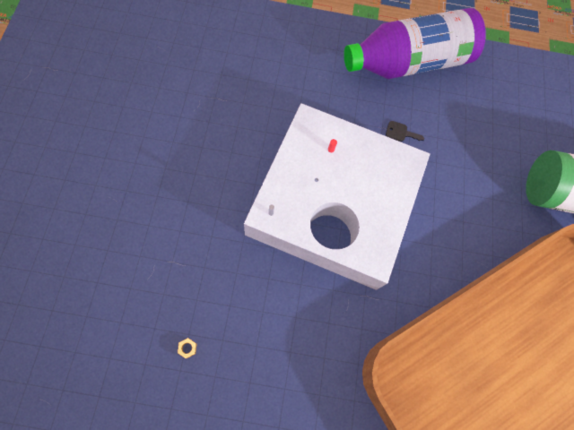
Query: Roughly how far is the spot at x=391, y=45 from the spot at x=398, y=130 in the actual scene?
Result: Approximately 97 mm.
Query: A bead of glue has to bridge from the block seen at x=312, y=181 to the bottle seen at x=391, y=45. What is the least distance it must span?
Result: Approximately 75 mm.
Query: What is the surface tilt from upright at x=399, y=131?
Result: Approximately 90 degrees.
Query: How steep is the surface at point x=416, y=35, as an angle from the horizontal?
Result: Approximately 16 degrees.
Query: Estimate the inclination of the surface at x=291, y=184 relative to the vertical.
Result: Approximately 90 degrees.
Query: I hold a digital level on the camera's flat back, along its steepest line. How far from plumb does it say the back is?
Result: Approximately 71 degrees.
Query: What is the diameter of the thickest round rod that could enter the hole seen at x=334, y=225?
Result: Approximately 50 mm.
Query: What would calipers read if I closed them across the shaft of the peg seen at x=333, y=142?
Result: Approximately 8 mm.
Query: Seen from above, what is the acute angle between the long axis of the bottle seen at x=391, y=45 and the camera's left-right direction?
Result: Approximately 15 degrees.
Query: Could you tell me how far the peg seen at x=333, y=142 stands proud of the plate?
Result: Approximately 17 mm.
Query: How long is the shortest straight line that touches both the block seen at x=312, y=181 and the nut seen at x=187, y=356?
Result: Approximately 119 mm.
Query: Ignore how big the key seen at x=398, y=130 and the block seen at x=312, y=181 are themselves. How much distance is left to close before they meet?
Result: Approximately 26 mm.
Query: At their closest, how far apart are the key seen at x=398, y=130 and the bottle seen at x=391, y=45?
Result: Approximately 52 mm.
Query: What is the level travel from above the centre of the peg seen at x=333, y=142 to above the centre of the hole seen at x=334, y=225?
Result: Approximately 85 mm.
